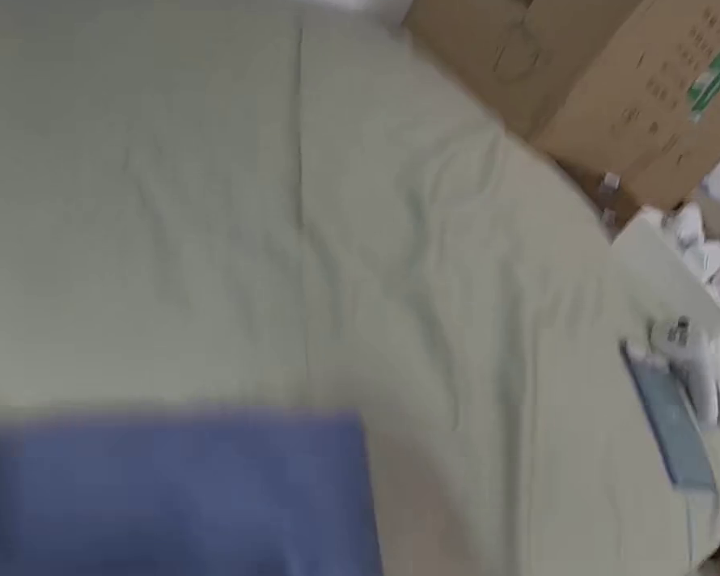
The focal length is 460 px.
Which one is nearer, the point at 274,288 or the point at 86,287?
the point at 86,287

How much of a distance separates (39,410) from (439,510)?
210 mm

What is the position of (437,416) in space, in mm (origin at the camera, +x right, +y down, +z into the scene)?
(46, 75, 262)

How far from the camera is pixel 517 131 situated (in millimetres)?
744

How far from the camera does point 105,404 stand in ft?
0.65

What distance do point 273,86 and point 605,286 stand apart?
0.44 meters

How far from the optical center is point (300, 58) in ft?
1.97

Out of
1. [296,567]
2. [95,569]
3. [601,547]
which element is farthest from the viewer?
[601,547]

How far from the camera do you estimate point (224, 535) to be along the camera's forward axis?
6.78 inches

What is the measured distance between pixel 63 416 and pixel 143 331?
6.3 centimetres

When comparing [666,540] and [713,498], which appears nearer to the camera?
[666,540]

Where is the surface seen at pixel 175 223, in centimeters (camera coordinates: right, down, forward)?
(-12.2, -4.7, 29.6)

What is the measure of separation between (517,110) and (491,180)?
0.990ft

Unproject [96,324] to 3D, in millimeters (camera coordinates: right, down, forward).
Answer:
(-142, 12, 226)

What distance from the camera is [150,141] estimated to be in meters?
0.35

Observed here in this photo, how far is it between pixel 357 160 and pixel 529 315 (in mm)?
214

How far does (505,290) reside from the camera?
0.38m

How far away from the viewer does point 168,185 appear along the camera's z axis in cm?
32.1

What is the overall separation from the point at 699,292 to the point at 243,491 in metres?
0.59

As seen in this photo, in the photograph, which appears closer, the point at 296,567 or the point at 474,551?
the point at 296,567

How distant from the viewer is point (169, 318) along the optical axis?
24.5 centimetres

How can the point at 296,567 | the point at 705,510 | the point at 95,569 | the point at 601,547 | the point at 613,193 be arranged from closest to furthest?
the point at 95,569 → the point at 296,567 → the point at 601,547 → the point at 705,510 → the point at 613,193

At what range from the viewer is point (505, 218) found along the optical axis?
0.48 metres
